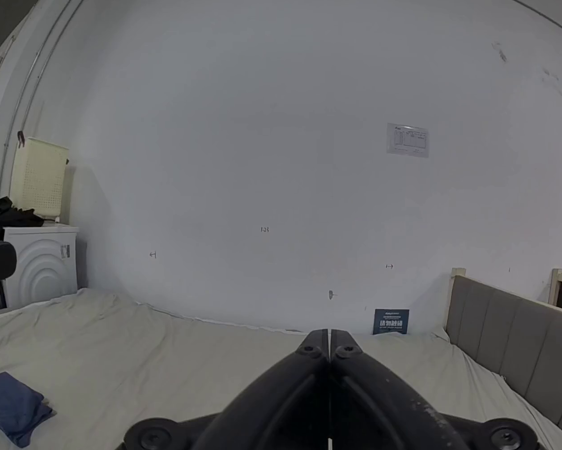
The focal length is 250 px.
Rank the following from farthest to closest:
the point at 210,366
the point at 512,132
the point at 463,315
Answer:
the point at 512,132 → the point at 463,315 → the point at 210,366

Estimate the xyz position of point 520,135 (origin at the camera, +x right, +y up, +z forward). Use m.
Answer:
(1.400, 0.556, 0.982)

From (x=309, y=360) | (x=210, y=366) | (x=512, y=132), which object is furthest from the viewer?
(x=512, y=132)

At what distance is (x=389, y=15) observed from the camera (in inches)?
44.29

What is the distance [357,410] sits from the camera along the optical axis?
0.209 ft

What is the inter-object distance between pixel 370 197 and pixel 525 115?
123.1 centimetres

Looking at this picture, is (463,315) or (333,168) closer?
(463,315)

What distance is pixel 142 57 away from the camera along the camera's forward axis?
138.4 centimetres

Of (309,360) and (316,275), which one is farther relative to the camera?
(316,275)

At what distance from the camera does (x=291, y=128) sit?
3.950 ft

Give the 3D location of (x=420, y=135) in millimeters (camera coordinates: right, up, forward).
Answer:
(690, 463, 1099)

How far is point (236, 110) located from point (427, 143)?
1008 millimetres

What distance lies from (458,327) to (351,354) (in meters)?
1.101

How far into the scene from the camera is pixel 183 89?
51.59 inches

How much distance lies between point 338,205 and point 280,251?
35.2 cm

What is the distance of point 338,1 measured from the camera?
46.34 inches

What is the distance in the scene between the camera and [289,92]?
120.9 cm

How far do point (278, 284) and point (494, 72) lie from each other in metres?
1.834

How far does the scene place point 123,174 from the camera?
53.97 inches

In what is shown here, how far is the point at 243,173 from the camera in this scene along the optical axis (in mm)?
1239

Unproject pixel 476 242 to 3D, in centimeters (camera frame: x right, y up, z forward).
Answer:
(99.6, -9.8, 103.9)

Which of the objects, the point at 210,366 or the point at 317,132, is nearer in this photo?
the point at 210,366

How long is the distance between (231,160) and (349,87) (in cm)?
71.1
